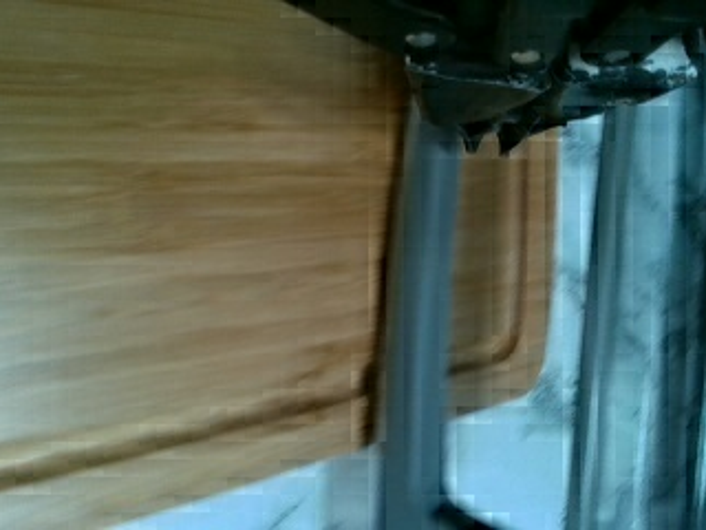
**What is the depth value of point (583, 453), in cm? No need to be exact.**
29 cm.

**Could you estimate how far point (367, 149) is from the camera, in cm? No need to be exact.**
20 cm.

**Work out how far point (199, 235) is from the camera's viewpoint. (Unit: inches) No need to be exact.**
7 in.

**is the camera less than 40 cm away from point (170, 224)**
Yep.

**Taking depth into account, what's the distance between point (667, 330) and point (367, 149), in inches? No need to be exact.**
8 in.

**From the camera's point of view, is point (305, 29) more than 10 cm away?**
Yep.

